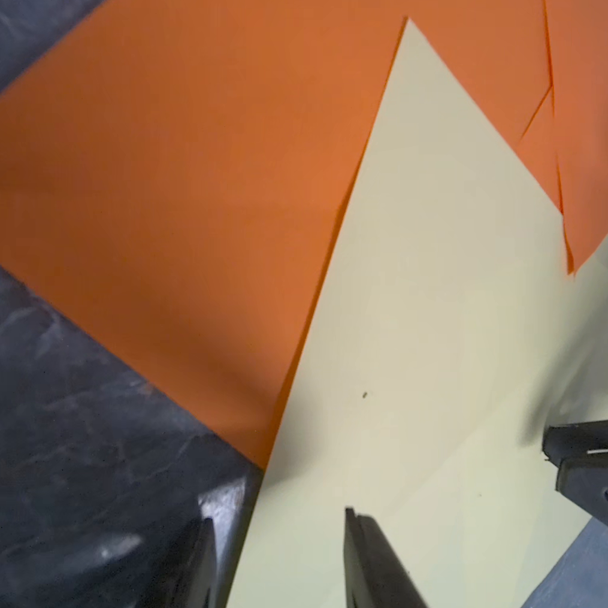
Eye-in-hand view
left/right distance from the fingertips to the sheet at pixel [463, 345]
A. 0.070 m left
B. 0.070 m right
B. 0.070 m right
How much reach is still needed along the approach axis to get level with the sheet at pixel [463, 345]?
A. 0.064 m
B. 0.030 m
A. 0.064 m
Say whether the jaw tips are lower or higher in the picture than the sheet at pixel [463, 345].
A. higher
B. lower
B. lower
